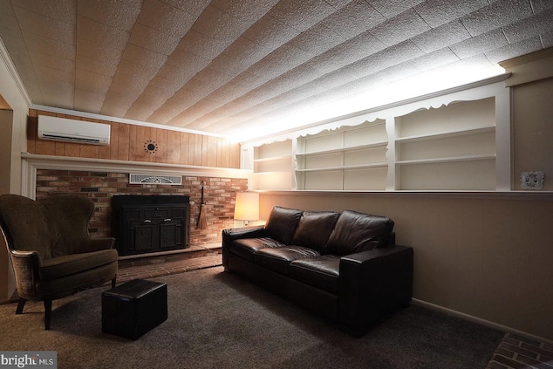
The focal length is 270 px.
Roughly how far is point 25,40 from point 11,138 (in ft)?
3.74

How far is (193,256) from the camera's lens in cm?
433

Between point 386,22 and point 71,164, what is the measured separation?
4007 mm

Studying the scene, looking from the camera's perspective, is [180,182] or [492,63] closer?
[492,63]

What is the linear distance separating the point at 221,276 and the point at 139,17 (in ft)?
9.21

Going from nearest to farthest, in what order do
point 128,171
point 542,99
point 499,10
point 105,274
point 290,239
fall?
point 499,10 → point 542,99 → point 105,274 → point 290,239 → point 128,171

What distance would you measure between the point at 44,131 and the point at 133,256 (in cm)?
199

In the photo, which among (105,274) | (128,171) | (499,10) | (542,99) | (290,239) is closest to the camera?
(499,10)

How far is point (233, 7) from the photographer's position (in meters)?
1.64

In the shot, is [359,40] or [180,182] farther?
[180,182]

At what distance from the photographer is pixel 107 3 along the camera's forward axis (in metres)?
1.61

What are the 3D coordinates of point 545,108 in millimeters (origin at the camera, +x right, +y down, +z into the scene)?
(2041, -576, 2052)

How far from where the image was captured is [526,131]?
213 cm

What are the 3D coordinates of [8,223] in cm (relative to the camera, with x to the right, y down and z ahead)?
(-219, 32, 220)

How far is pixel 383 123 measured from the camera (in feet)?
10.8

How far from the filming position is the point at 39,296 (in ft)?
6.84

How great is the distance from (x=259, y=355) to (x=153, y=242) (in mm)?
2805

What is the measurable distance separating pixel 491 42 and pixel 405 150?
1307mm

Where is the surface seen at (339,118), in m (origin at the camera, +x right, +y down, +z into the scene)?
(0.82, -0.86, 3.51)

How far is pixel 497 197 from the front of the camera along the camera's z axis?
85.7 inches

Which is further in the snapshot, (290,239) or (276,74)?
(290,239)

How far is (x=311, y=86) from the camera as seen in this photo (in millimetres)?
2878

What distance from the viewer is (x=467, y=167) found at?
260 cm
